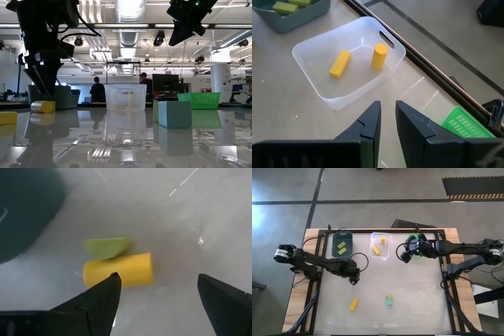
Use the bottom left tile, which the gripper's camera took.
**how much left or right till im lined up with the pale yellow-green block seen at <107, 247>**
left: 4.7 centimetres

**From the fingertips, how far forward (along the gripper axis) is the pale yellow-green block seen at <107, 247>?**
3.7 centimetres

